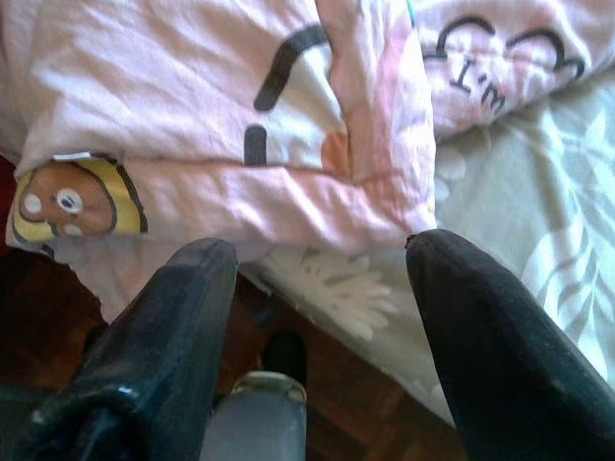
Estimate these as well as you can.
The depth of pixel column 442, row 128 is 9.5 inches.
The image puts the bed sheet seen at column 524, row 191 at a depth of 10.5 inches.
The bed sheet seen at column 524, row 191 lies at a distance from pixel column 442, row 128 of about 3.1 inches.
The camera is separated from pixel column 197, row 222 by 9.1 inches.
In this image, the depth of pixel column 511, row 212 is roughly 10.4 inches.
